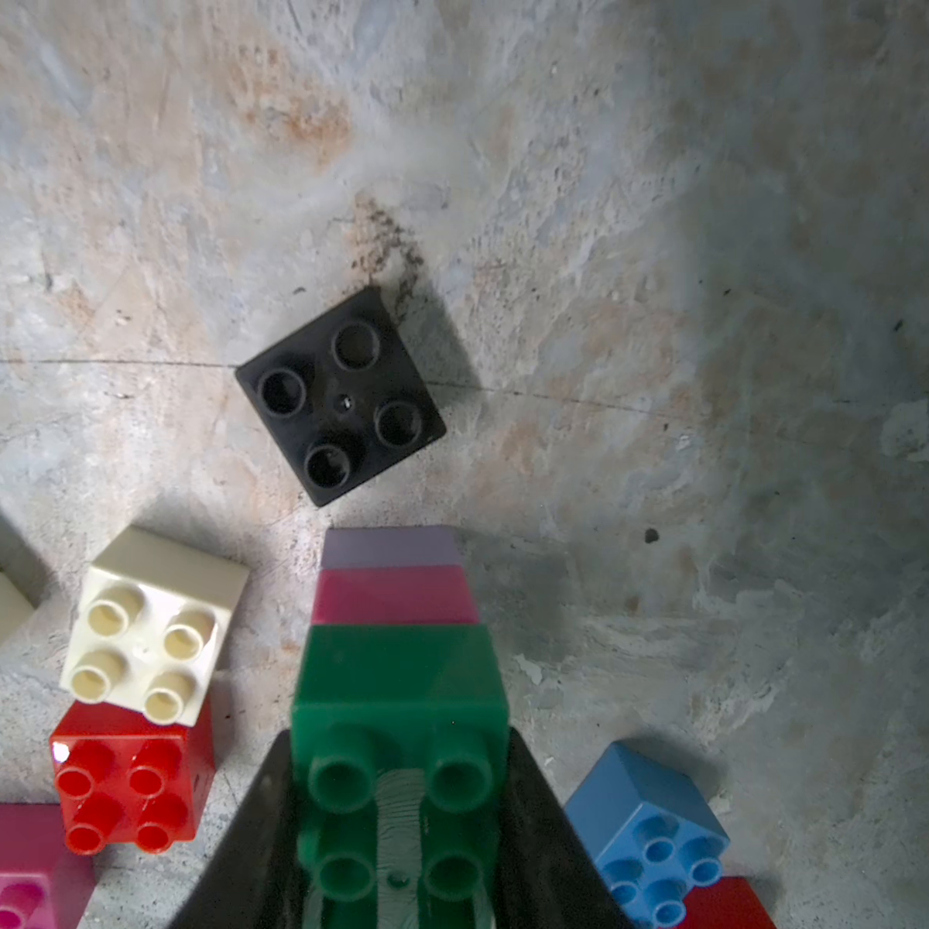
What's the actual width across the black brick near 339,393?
0.031m.
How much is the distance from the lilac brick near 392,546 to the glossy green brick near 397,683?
0.043m.
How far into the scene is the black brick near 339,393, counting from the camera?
0.101m.
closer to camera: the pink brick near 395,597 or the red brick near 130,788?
The pink brick.
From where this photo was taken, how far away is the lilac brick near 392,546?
0.120m.
